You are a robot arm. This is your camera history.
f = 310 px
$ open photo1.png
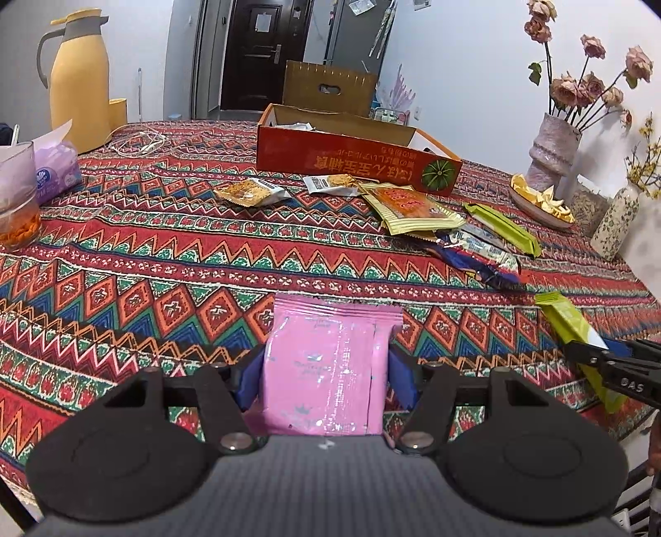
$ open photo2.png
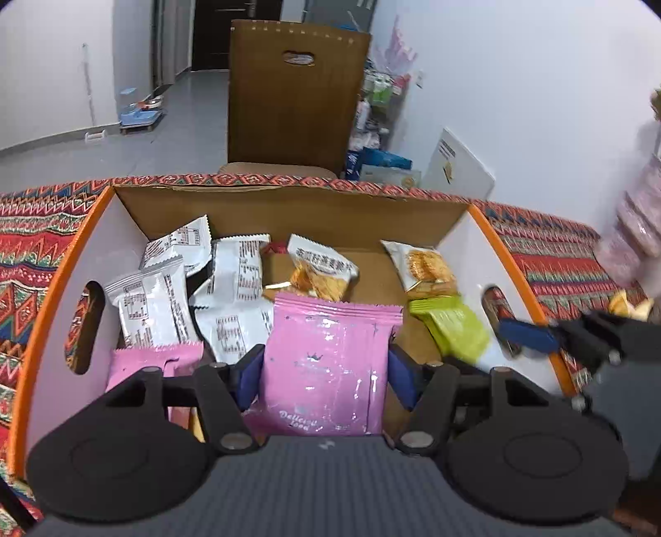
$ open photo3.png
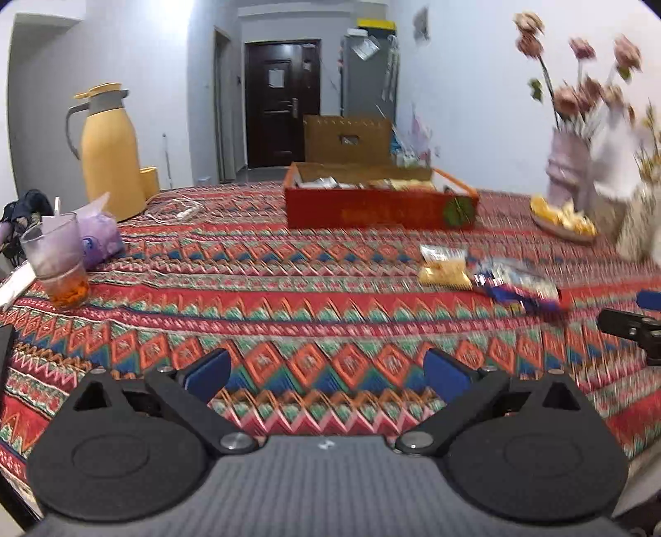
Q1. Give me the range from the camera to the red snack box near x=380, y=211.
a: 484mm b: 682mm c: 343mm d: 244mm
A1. a

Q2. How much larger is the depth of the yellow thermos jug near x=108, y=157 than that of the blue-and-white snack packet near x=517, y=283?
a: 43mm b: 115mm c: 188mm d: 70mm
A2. c

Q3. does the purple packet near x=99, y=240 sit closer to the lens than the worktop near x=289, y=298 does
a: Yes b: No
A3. b

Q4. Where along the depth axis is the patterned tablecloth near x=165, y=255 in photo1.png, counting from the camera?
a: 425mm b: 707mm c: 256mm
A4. c

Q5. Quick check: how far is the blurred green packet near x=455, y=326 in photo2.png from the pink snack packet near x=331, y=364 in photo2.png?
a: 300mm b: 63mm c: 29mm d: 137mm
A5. d

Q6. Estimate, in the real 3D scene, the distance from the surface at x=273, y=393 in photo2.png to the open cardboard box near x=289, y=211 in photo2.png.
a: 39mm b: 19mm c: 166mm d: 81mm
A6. c

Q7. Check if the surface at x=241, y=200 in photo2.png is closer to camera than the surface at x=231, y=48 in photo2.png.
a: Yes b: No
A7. a

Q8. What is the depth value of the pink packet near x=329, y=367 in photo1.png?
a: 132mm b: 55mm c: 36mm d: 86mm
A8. a

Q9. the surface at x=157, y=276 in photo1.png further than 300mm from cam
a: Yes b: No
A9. b

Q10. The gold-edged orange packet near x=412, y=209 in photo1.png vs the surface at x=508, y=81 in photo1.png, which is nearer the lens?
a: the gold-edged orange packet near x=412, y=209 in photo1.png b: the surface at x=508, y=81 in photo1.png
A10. a

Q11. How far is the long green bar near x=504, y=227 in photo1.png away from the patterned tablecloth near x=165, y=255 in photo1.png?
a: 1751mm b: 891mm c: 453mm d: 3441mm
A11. c

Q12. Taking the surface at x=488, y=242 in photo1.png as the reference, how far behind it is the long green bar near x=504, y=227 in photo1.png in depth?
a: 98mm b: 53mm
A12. a

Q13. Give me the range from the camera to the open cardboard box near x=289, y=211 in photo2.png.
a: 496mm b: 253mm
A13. b

